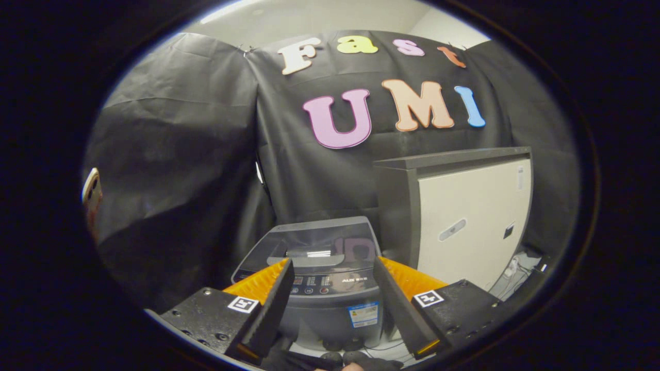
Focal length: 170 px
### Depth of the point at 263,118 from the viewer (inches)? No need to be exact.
12

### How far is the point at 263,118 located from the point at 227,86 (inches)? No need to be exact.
6

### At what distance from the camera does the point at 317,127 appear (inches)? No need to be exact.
12

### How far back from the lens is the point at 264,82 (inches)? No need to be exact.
11

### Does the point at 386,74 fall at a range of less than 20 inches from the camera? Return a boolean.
True

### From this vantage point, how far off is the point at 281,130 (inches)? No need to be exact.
12

